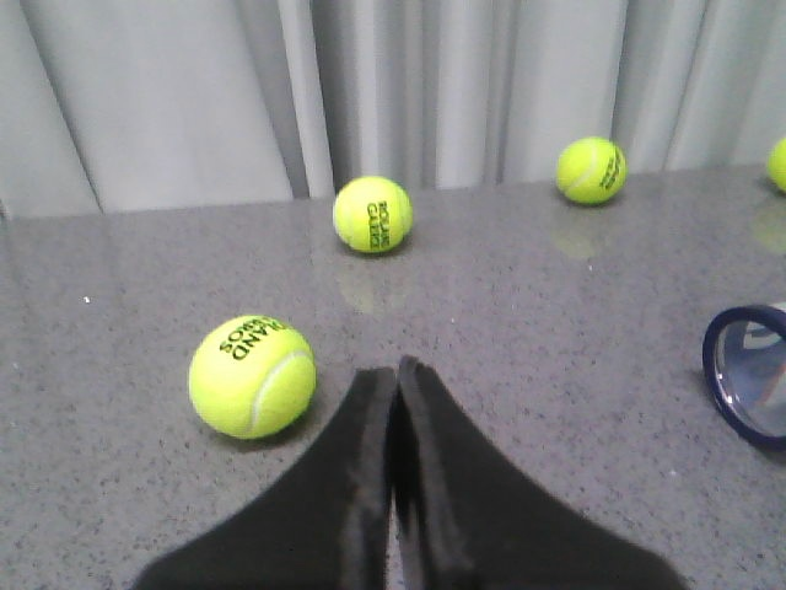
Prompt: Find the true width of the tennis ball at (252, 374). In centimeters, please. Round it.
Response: ~7cm

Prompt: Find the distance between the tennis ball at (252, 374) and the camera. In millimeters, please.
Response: ~315mm

